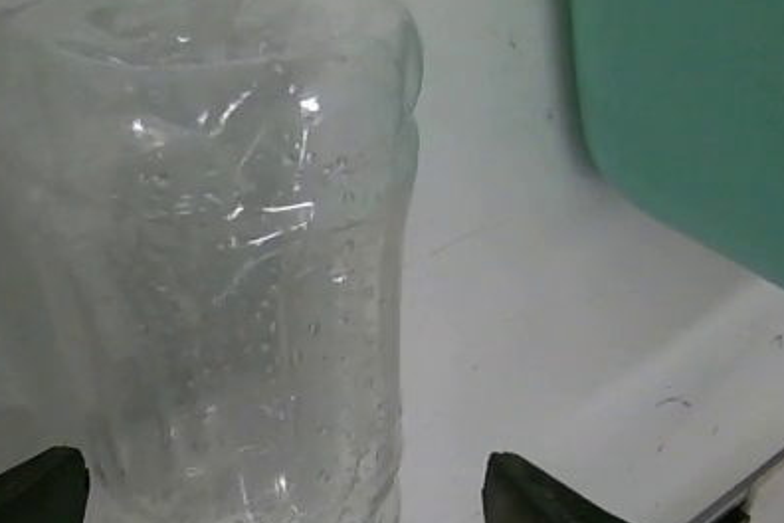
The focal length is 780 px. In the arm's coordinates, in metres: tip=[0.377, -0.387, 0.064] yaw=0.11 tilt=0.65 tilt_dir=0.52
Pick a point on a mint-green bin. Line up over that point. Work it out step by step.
Mint-green bin: pixel (765, 40)
Where the gripper would land: (178, 362)
Offset right in the image ≈ 0.091 m
Offset up in the image ≈ 0.069 m
Image right, in the arm's axes = (cos(yaw), sin(yaw)) = (cos(0.11), sin(0.11)) = (0.994, 0.110)
Image up, in the arm's axes = (-sin(yaw), cos(yaw)) = (-0.110, 0.994)
Move = offset right × image right + offset up × image up = 0.091 × (0.994, 0.110) + 0.069 × (-0.110, 0.994) = (0.083, 0.079) m
New position = tip + move = (0.377, -0.387) + (0.083, 0.079) = (0.460, -0.308) m
Distance to move = √(0.083² + 0.079²) = 0.115 m
Lined up before moving (within 0.02 m)? 0.115 ≥ 0.02, so no
